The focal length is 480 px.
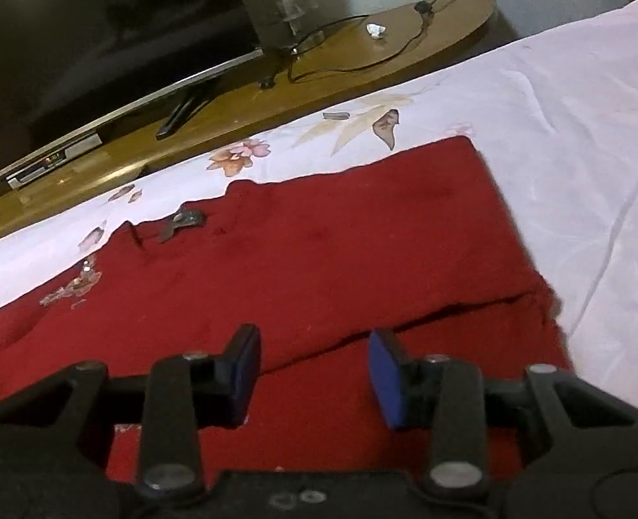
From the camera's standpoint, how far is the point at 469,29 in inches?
31.04

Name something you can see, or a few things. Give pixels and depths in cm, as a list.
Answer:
- long wooden stand [379,53]: 80.8 cm
- dark red garment [327,250]: 30.3 cm
- large dark television [20,27]: 75.2 cm

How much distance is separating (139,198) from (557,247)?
39.2 centimetres

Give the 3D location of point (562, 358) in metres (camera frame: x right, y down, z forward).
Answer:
(0.105, 0.044, 0.190)

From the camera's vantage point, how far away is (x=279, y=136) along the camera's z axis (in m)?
0.470

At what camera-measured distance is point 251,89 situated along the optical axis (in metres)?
0.883

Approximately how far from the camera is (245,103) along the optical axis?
0.838 meters

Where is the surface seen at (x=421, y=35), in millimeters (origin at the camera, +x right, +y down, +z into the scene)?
(193, -414, 827)

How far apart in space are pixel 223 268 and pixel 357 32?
79.0cm

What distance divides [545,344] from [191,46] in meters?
0.844

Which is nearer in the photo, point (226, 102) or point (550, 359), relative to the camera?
point (550, 359)

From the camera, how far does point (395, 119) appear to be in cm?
41.8

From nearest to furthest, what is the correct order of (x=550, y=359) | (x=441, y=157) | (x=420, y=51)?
(x=550, y=359) → (x=441, y=157) → (x=420, y=51)

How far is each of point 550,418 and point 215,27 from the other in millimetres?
902

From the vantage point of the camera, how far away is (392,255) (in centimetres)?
27.6

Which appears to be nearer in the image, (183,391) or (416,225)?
(183,391)

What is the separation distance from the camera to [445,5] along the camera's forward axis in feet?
3.040

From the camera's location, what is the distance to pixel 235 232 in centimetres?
35.4
